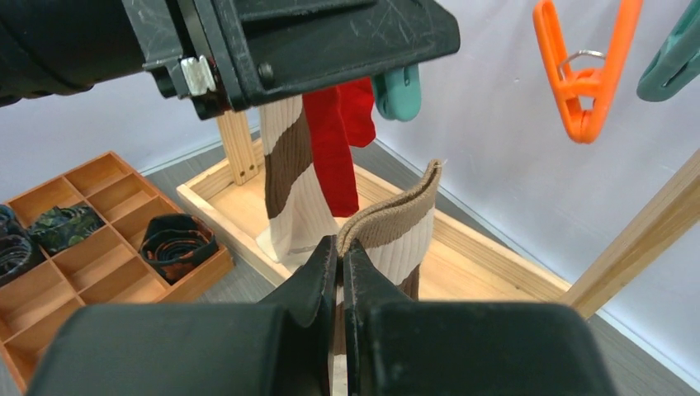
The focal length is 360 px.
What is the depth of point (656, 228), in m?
0.226
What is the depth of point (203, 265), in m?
0.488
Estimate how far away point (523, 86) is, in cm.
46.9
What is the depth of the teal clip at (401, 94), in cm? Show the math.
Real size ≈ 1.8 cm
Edges: (374, 99), (420, 91)
Size in the image = √((420 - 374)² + (99 - 91)²) = 47 px
Depth = focal length × real size / size in the image = 360 × 1.8 / 47 = 13.8 cm
